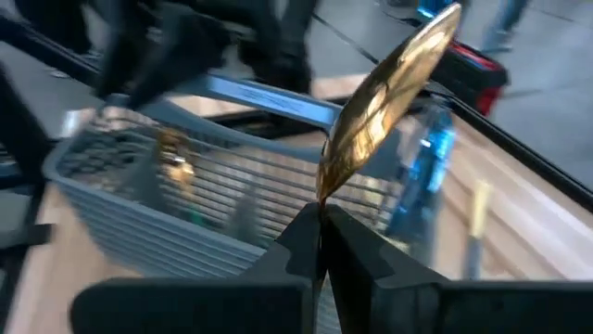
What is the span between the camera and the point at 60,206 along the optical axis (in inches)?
15.32

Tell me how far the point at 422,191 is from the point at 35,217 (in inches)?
17.54

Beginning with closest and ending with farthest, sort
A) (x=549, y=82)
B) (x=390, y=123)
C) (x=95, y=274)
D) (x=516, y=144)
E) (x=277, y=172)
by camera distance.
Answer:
(x=390, y=123), (x=277, y=172), (x=95, y=274), (x=516, y=144), (x=549, y=82)

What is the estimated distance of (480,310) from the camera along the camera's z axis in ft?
0.12

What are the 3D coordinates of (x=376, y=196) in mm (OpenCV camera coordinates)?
(67, 24, 245)

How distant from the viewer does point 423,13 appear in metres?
3.07

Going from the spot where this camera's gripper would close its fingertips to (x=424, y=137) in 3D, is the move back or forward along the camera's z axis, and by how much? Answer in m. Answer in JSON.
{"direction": "forward", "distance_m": 0.104}

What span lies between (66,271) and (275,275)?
373mm

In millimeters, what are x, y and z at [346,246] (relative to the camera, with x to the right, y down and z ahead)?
(13, 20, 76)

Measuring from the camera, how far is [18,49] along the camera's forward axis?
0.32 meters

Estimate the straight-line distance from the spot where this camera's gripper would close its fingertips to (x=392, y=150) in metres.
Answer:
0.13

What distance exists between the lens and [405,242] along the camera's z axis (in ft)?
0.77

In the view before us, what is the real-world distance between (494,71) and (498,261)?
5.074ft

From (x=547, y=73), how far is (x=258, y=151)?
10.561ft

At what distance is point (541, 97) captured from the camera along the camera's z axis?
2.23m

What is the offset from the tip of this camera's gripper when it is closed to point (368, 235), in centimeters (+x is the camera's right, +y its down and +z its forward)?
(0.9, -0.1, -3.1)

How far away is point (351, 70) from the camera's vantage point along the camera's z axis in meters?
2.44

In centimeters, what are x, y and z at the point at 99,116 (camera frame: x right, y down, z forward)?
(-18.7, -4.8, 28.7)

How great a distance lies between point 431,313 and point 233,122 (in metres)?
0.52

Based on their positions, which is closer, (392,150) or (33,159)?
(392,150)

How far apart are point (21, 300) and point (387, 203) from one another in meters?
0.37

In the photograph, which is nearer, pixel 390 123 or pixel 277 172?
pixel 390 123

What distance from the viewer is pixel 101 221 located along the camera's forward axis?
270mm

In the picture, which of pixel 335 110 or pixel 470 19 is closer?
pixel 335 110

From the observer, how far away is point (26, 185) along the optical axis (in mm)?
406

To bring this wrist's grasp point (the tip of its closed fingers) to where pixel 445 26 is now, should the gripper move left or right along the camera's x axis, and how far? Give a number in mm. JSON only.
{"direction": "right", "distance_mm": 34}

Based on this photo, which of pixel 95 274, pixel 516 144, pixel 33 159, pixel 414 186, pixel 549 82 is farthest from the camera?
pixel 549 82
